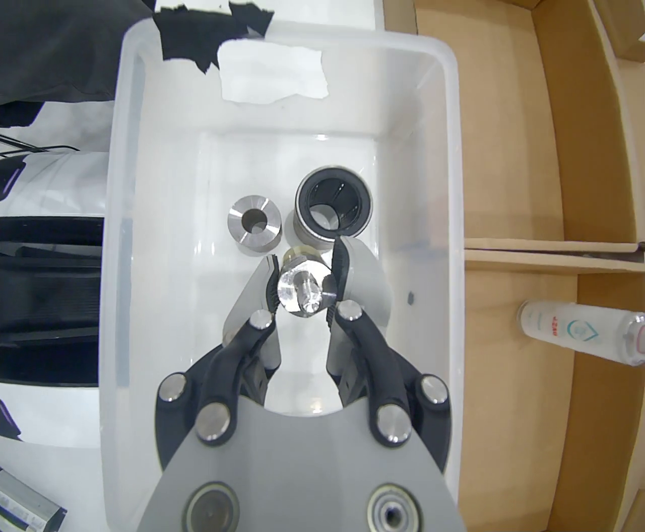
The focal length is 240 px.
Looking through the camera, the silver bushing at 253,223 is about 18.3 cm away.
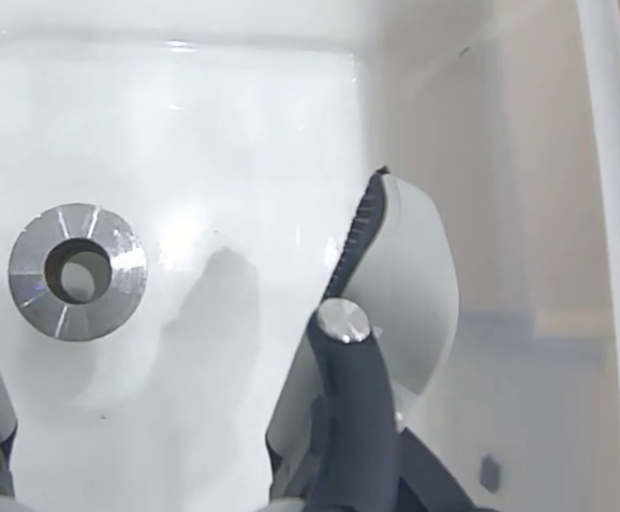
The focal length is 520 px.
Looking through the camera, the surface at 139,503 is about 18.0 cm away.
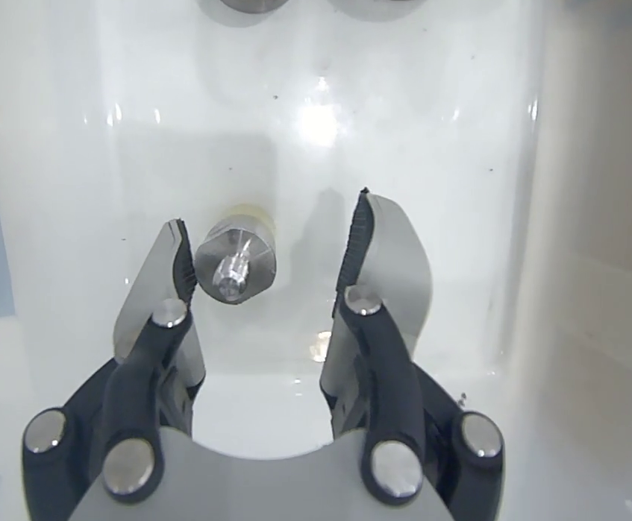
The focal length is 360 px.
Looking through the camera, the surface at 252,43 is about 12.6 cm away.
